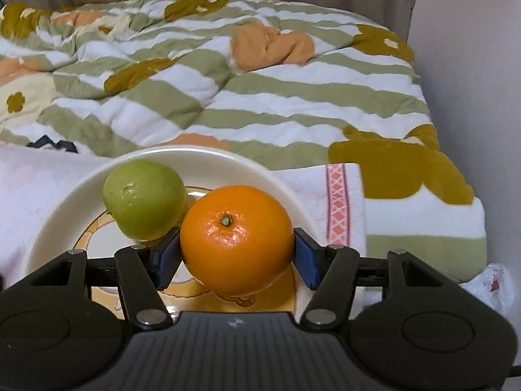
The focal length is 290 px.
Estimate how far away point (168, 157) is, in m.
0.21
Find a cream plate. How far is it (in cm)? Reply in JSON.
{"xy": [49, 232], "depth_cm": 17.3}
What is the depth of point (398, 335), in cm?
4.5
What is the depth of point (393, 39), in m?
0.76
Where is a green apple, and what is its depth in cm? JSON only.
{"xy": [144, 198], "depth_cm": 16.7}
